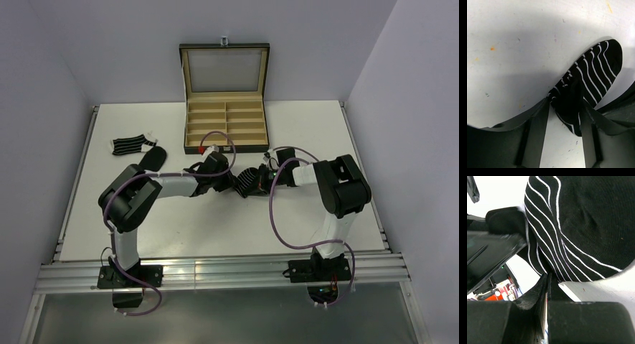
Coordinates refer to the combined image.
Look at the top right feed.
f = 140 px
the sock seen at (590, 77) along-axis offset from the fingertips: 35 mm
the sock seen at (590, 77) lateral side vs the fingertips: right
